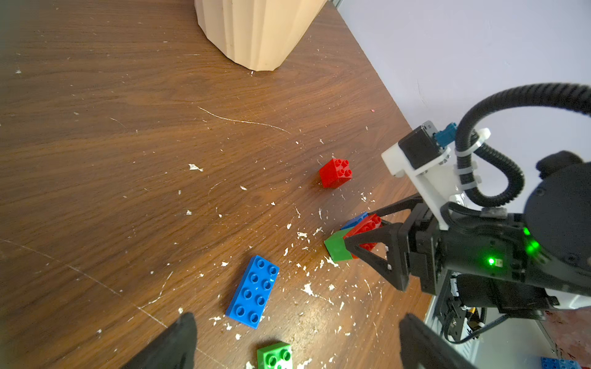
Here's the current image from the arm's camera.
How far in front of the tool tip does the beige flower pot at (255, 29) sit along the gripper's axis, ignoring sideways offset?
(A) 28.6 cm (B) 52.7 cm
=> A
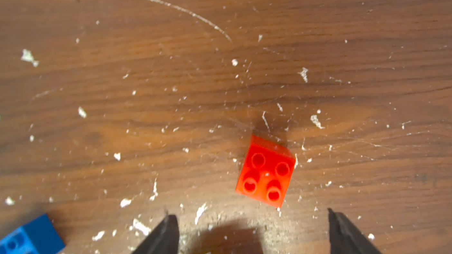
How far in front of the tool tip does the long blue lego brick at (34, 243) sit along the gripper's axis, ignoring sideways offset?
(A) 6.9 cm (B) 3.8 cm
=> B
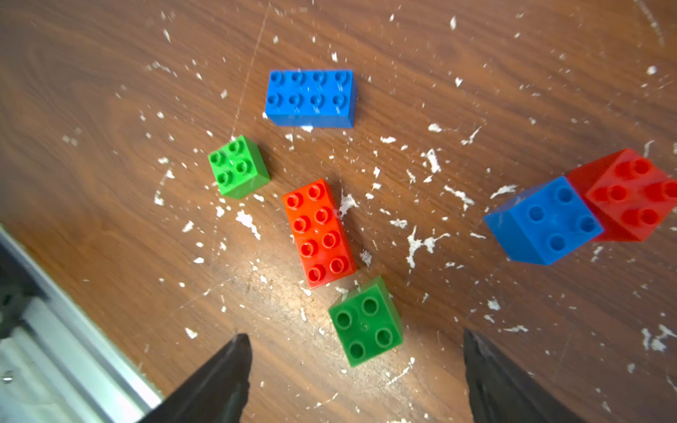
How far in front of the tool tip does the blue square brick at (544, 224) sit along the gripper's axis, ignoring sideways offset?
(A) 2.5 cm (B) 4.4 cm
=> B
